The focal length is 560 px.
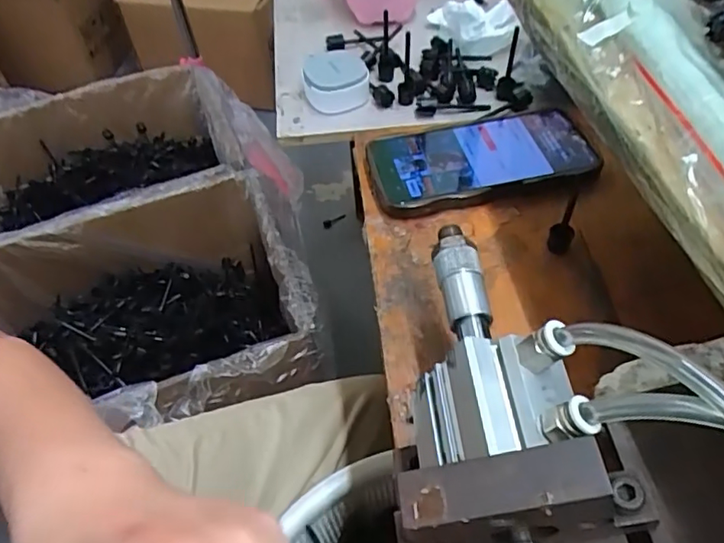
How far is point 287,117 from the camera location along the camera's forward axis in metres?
0.475

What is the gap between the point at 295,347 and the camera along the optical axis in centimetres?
64.5

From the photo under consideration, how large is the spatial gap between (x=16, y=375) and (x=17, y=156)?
89.4 centimetres

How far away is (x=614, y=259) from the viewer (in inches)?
14.56

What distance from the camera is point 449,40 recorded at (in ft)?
1.641

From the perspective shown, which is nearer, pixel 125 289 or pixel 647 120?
pixel 647 120

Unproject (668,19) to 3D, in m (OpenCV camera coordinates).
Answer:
(0.147, -0.121, 0.268)

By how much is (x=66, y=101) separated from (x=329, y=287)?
65.6cm

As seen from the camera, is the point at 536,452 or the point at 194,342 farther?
the point at 194,342

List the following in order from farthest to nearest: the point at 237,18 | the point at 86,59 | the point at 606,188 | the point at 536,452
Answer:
the point at 86,59, the point at 237,18, the point at 606,188, the point at 536,452

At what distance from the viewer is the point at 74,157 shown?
1041mm

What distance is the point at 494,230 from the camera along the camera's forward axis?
38.8 centimetres

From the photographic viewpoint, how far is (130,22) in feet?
4.905

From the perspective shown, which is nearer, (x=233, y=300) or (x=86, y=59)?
(x=233, y=300)

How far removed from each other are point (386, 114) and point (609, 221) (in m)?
0.206

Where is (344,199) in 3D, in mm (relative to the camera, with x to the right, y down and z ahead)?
(-43, -181, 1400)

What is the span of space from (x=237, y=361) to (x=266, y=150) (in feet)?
1.772

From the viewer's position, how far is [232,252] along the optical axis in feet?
3.046

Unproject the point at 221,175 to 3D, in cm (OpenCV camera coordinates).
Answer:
(-20.7, -14.2, 82.0)

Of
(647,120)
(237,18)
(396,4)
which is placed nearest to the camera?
(647,120)

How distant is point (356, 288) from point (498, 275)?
3.148ft

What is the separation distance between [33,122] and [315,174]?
61.2 cm

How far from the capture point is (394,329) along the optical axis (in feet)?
1.139
